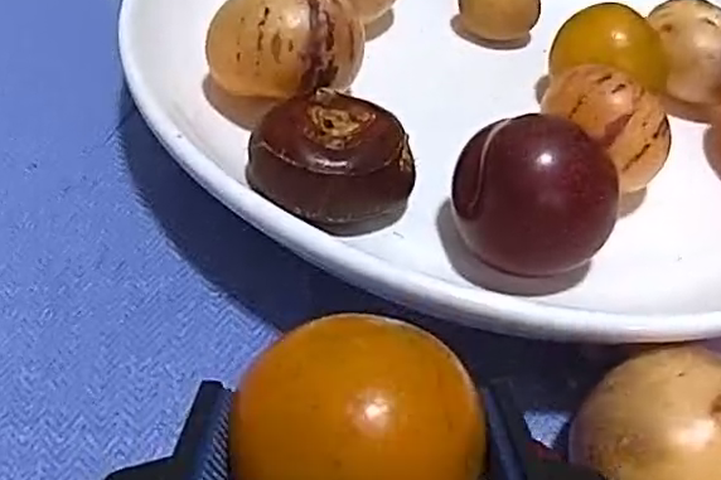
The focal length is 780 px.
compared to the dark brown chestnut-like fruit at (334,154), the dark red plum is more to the right in this shot.
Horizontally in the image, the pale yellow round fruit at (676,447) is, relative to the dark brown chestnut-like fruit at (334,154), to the right.
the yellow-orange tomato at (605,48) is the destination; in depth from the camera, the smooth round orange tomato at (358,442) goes farther
